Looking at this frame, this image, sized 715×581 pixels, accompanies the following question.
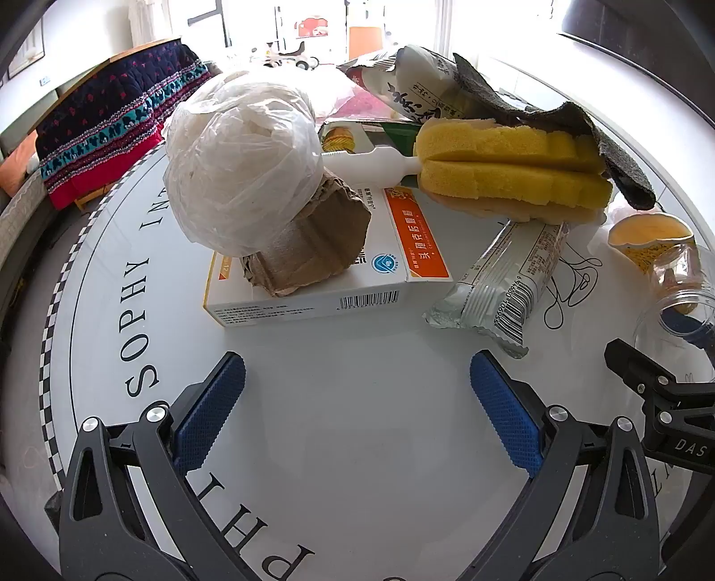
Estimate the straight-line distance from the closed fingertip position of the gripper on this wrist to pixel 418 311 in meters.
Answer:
0.04

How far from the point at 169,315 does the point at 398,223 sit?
0.13 m

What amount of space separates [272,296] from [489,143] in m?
0.11

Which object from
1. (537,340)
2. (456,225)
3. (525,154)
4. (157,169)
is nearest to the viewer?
(525,154)

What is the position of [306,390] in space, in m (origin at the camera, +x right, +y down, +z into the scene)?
(-0.022, 0.043, 0.109)

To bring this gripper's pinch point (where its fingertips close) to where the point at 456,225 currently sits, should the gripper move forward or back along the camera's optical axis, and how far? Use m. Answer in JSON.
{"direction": "forward", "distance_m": 0.037}

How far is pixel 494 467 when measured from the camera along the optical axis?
0.287 feet

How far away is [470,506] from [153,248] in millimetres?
238

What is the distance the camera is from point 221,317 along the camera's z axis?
4.39 inches

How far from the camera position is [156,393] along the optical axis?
0.10 meters

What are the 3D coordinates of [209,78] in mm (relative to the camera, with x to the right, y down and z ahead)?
(-947, -1324, 1171)

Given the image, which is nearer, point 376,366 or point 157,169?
point 376,366

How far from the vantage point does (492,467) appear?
0.288 ft

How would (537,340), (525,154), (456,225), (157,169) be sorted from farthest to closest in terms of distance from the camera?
(157,169), (456,225), (537,340), (525,154)

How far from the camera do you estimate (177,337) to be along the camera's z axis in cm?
11.9

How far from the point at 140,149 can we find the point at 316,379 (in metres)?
1.33

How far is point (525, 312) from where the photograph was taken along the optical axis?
0.10m

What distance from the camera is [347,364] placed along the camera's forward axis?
4.57 inches

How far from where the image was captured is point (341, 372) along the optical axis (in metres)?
0.11

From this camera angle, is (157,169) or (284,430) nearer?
(284,430)

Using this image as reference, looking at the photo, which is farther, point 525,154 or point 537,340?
point 537,340

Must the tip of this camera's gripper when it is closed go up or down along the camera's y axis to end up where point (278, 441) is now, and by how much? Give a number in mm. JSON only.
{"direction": "down", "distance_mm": 27}

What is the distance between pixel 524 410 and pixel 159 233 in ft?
0.77

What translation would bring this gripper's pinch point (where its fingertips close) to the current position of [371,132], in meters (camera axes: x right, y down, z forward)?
(0.008, -0.136, 0.028)

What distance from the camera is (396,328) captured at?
0.414 ft

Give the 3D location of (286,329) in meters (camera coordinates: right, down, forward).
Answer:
(-0.034, 0.020, 0.125)

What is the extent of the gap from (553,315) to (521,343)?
0.06 m
